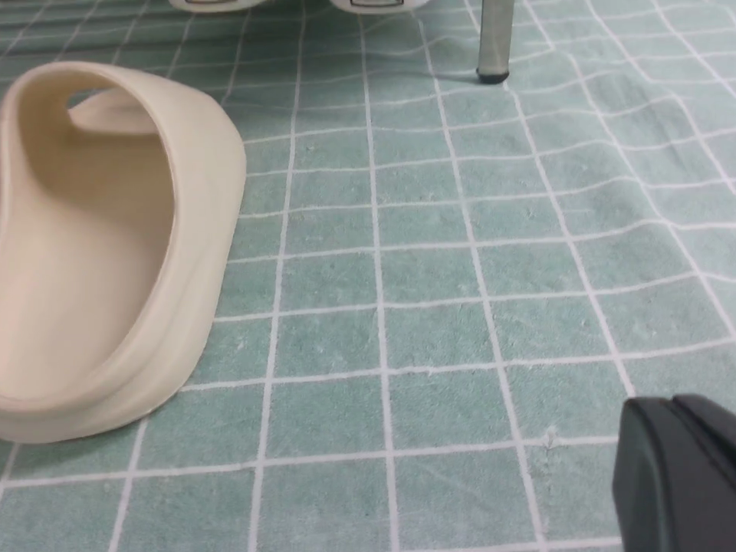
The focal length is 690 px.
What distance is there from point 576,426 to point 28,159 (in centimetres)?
28.4

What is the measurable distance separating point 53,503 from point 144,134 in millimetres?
231

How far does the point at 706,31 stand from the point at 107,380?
0.482 meters

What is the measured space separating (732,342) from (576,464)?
95 mm

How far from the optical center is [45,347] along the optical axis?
0.293 metres

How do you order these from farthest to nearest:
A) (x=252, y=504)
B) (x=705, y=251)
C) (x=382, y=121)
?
(x=382, y=121) > (x=705, y=251) > (x=252, y=504)

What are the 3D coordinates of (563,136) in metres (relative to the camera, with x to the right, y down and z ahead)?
(0.118, -0.084, 0.419)

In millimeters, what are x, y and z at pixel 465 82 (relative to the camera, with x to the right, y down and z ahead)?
(68, -134, 482)

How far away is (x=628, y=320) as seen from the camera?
0.998 feet

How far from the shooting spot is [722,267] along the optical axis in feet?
1.063

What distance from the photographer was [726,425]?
10.6 centimetres

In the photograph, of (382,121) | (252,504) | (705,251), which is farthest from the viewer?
(382,121)

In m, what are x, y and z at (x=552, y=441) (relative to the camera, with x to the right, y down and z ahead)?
(0.070, 0.062, 0.262)

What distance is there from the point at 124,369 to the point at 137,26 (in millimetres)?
429

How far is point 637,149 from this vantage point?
40.4cm

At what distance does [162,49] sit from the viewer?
56.1 cm

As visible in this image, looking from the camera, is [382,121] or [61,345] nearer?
[61,345]

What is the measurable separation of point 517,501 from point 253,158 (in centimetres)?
26.9

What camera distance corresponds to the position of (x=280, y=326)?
12.58 inches

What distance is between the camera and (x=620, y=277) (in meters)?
0.325

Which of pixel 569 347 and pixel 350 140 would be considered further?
pixel 350 140

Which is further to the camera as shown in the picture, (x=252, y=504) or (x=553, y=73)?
(x=553, y=73)

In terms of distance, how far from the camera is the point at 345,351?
1.000 feet
